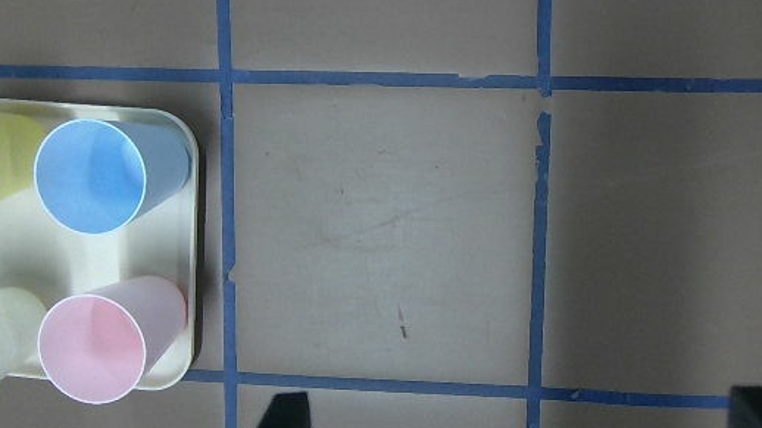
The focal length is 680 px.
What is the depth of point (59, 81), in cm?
52.8
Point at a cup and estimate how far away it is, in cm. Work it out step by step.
Location: (103, 336)
Edges: (100, 289), (130, 390)
Size in the image = sqrt((130 - 100)^2 + (390 - 289)^2) = 105 px
Actual size: about 7.3 cm
Depth = focal length * actual size / size in the image = 680 * 7.3 / 105 = 47.3 cm
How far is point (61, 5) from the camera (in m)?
0.520
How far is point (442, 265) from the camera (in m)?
0.524
